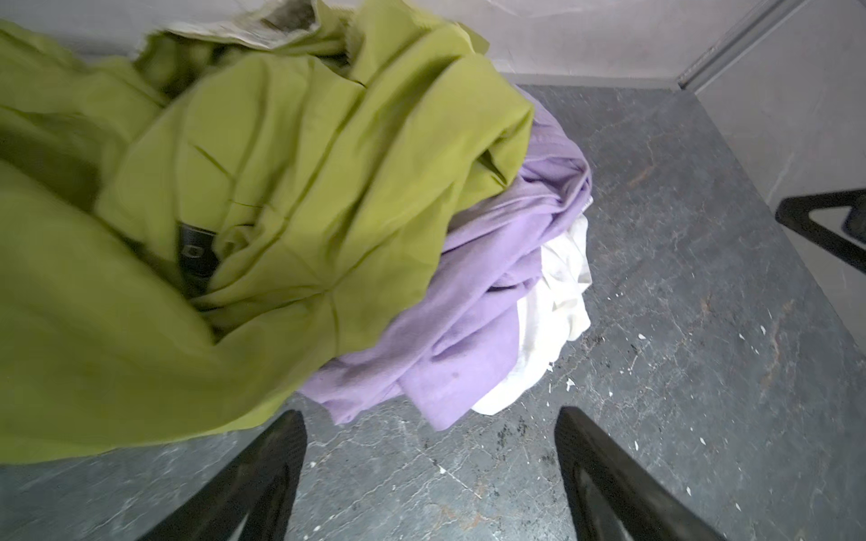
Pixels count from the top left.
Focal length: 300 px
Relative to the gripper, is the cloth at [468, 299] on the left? no
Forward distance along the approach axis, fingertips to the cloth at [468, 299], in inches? around 4.0 inches
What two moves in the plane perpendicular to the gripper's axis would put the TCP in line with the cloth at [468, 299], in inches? right 1.0 inches and down 0.8 inches
